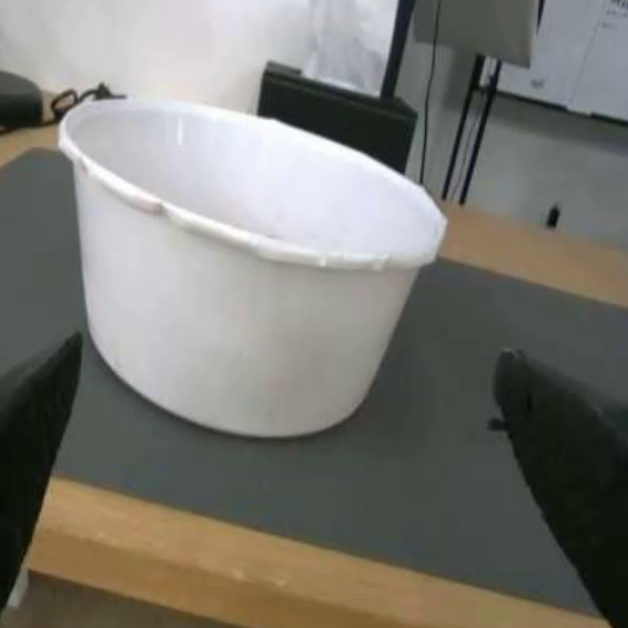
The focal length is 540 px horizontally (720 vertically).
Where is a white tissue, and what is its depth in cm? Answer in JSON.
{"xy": [354, 12], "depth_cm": 67.6}
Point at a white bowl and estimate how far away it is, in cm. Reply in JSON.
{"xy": [254, 253], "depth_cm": 23.5}
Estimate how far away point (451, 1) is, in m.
1.770
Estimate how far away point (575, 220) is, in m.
2.938
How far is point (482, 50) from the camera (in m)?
1.759
